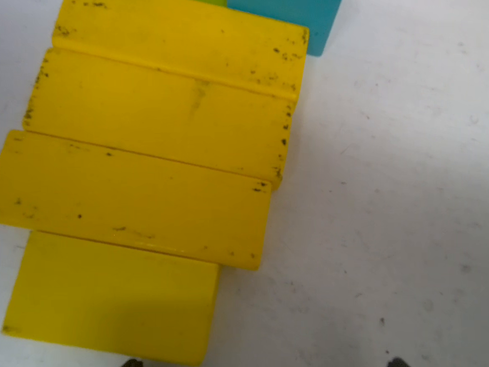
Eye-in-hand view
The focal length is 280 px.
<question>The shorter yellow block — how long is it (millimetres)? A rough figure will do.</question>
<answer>Roughly 61 mm</answer>
